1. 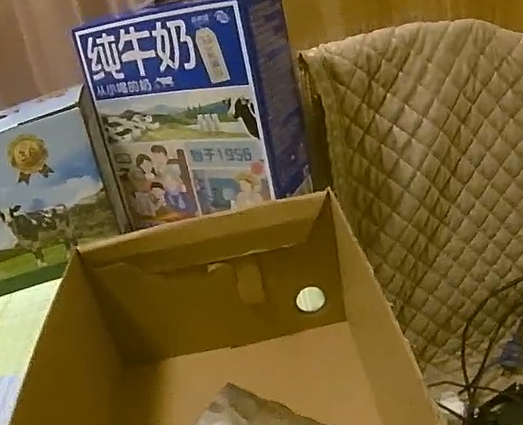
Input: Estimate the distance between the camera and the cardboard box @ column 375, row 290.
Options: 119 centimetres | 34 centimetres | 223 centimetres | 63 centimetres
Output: 34 centimetres
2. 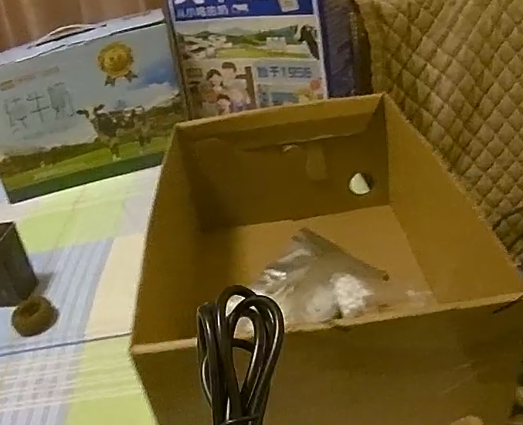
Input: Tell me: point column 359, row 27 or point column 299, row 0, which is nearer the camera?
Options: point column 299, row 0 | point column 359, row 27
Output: point column 299, row 0
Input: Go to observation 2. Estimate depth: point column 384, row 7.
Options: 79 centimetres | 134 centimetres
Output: 79 centimetres
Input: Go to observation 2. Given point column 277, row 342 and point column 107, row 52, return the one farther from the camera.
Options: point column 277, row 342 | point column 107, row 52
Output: point column 107, row 52
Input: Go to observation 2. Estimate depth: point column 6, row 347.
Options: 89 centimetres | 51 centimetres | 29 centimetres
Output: 51 centimetres
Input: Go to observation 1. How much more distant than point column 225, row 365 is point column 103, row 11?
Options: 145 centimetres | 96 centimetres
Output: 96 centimetres
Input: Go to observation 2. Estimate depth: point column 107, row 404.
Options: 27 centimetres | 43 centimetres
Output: 43 centimetres
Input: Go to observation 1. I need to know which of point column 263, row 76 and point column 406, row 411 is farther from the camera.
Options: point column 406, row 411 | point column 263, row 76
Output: point column 263, row 76
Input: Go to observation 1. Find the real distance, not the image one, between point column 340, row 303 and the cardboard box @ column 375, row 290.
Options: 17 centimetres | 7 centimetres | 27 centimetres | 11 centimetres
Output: 17 centimetres
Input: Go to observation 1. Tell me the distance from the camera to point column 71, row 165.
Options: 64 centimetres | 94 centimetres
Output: 64 centimetres
